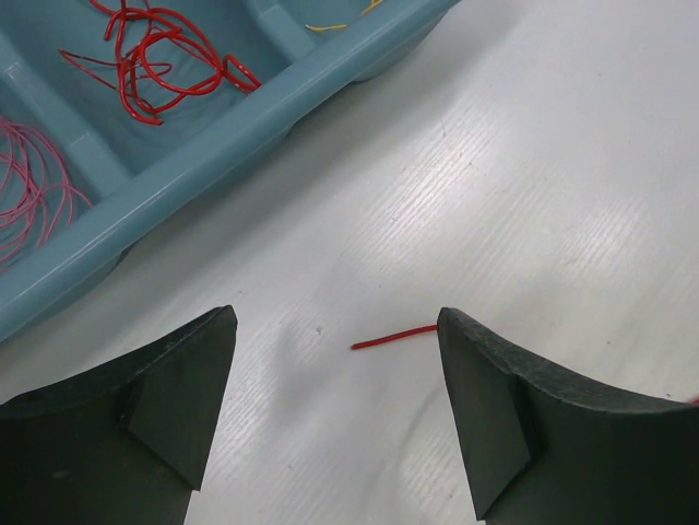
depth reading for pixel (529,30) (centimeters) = 29.2
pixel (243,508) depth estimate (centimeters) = 23.1
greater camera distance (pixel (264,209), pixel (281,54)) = pixel (264,209)
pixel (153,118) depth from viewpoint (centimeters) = 23.8
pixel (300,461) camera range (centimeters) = 23.7
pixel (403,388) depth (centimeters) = 24.5
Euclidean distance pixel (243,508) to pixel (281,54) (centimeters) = 24.6
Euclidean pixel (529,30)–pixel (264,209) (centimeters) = 22.0
